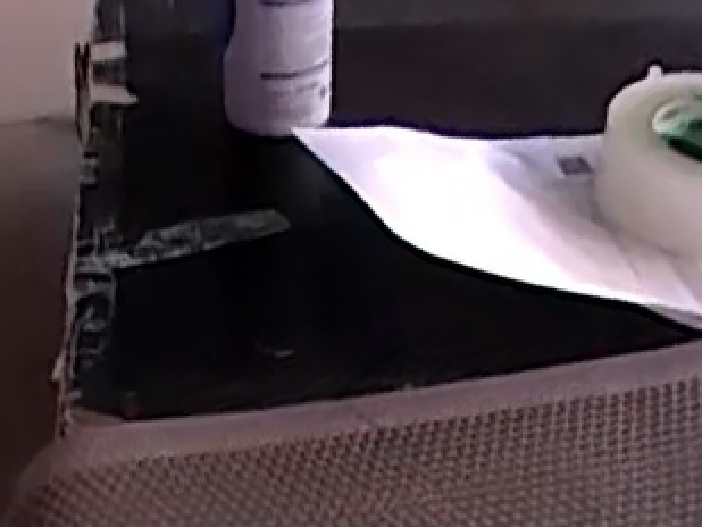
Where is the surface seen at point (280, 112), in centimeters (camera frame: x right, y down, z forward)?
(-4.3, -9.2, 80.5)

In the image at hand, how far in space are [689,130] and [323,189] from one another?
0.226 m

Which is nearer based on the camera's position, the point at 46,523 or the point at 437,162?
the point at 46,523

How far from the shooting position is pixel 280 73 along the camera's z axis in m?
0.783

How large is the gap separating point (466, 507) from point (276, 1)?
0.348 m

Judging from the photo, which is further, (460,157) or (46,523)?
(460,157)

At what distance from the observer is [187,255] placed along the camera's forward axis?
0.708m

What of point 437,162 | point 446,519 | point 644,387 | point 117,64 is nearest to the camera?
point 446,519

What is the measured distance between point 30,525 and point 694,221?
38.9 centimetres

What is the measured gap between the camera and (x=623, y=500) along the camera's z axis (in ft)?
1.870

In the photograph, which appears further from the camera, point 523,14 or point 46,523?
point 523,14

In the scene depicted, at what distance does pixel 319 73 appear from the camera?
79.9 cm

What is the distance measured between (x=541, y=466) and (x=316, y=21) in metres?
0.313

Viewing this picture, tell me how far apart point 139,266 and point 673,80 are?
33.4cm

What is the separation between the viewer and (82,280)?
2.218 ft

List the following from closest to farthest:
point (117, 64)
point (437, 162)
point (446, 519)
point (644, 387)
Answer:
point (446, 519) → point (644, 387) → point (437, 162) → point (117, 64)

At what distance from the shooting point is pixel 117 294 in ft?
2.233

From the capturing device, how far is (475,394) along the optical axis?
0.618m

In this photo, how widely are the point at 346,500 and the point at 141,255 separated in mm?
205

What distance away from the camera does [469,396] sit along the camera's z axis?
2.018 feet

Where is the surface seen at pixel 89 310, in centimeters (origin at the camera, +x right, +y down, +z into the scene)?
(-13.1, 2.3, 66.8)

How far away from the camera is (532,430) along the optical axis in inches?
23.73

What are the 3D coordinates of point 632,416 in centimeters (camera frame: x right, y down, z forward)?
(13.0, 7.1, 61.3)
